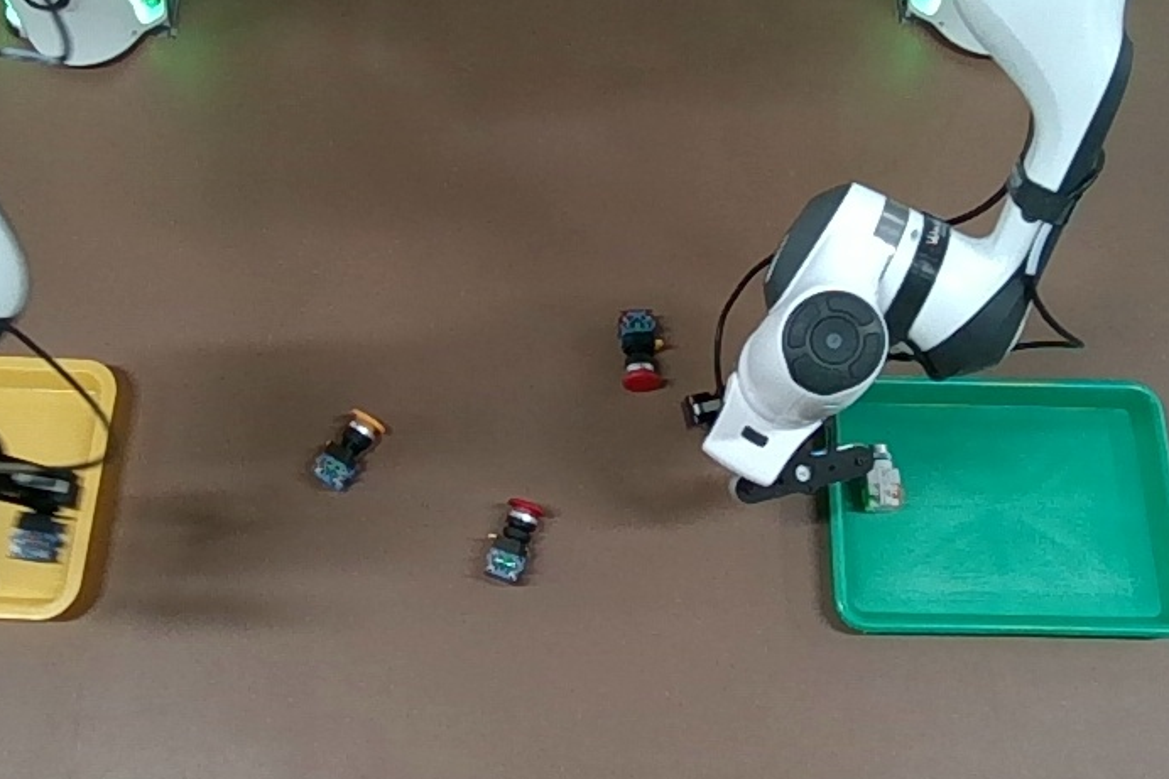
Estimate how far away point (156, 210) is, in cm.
121.6
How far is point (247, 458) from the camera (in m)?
1.113
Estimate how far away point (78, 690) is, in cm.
103.7
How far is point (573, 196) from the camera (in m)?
1.211
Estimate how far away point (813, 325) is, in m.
0.740
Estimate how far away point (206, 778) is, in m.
1.009
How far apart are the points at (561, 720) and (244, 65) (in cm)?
82.0
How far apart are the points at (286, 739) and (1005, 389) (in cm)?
78.1
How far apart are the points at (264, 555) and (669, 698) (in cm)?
41.3
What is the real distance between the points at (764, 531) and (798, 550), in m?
0.037
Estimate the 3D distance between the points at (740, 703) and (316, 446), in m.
0.480
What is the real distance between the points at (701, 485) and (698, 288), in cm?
21.5
